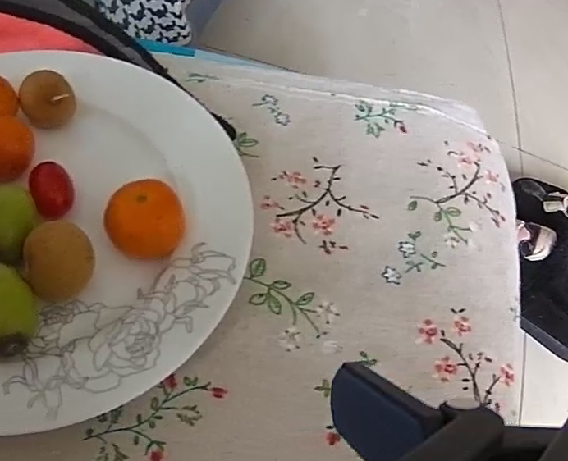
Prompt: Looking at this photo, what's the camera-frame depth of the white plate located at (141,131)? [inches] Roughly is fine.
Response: 11

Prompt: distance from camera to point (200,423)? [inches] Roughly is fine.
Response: 9

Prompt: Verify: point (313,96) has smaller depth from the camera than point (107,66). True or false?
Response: false

